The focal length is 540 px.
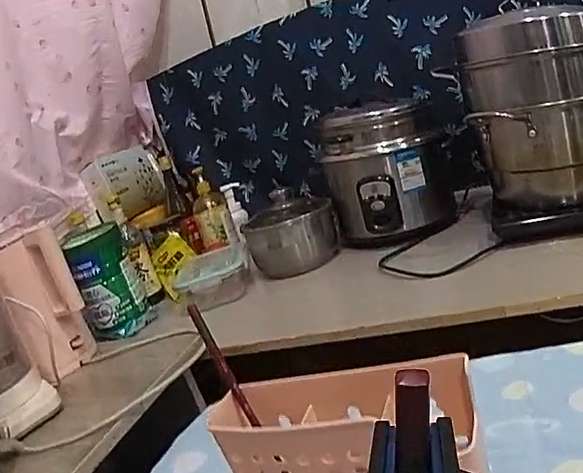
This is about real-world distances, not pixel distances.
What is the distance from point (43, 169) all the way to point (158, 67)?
0.51 m

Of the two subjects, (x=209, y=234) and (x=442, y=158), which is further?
(x=209, y=234)

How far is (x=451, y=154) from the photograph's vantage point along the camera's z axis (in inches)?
47.68

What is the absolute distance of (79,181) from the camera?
124.0cm

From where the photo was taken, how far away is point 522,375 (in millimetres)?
529

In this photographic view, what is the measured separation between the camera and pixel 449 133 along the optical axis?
1192 mm

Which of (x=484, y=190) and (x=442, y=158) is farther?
(x=484, y=190)

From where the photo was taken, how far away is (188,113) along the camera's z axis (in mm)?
1411

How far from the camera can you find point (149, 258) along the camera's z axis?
1.16 m

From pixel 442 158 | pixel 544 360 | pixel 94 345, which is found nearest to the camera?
pixel 544 360

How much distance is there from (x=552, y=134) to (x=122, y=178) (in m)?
0.99

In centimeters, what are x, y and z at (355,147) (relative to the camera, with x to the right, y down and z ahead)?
(11.3, -16.2, 97.7)

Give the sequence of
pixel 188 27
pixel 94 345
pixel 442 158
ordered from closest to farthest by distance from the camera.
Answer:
pixel 94 345 < pixel 442 158 < pixel 188 27

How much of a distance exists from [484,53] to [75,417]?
0.80 meters

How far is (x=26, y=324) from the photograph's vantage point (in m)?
0.78

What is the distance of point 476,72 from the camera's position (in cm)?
80.6

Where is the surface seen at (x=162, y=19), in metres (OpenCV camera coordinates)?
(-0.387, -0.612, 1.424)

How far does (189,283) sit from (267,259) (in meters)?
0.16

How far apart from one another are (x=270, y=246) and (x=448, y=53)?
57.0cm

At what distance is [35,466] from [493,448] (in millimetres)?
534

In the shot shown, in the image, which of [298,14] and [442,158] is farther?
[298,14]

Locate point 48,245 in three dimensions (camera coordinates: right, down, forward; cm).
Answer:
(-39.1, 0.4, 80.3)

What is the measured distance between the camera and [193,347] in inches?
30.88
